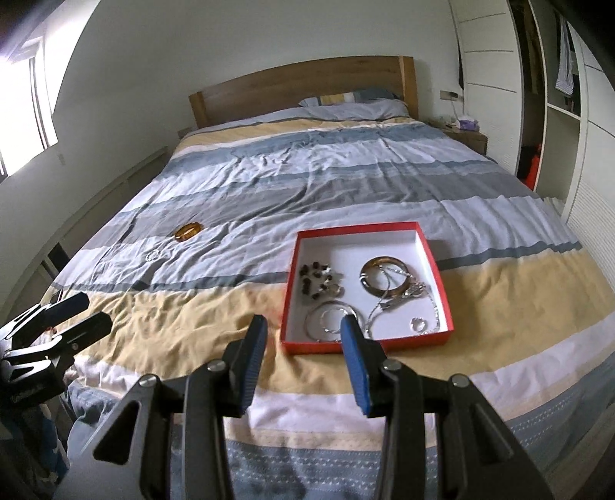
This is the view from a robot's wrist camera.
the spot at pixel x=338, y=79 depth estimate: 1.38 m
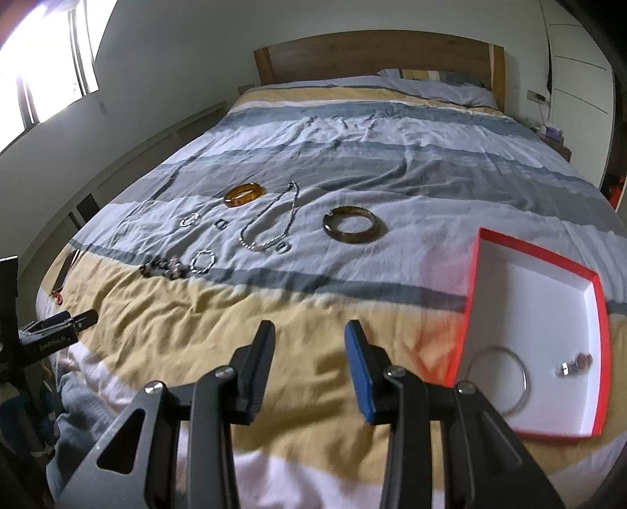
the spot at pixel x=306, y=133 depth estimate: 0.65 m
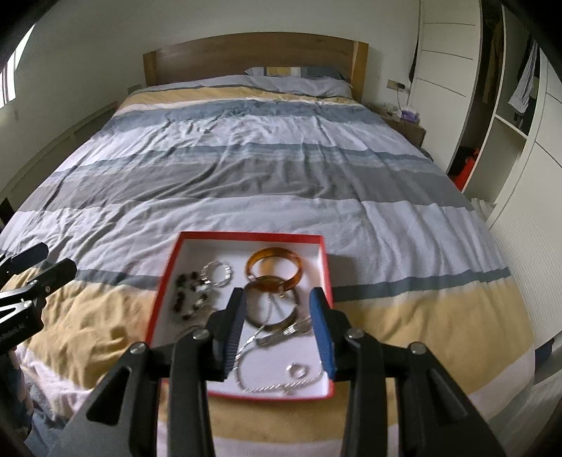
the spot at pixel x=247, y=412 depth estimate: 0.17 m
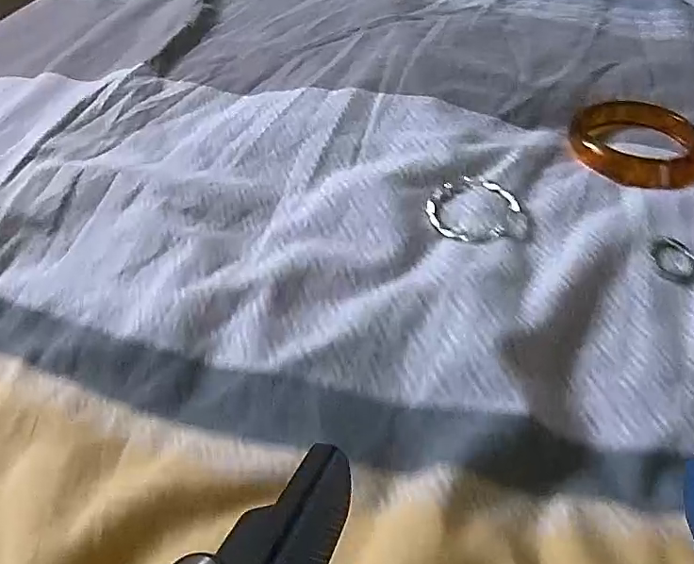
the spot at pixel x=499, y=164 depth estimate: 0.26 m
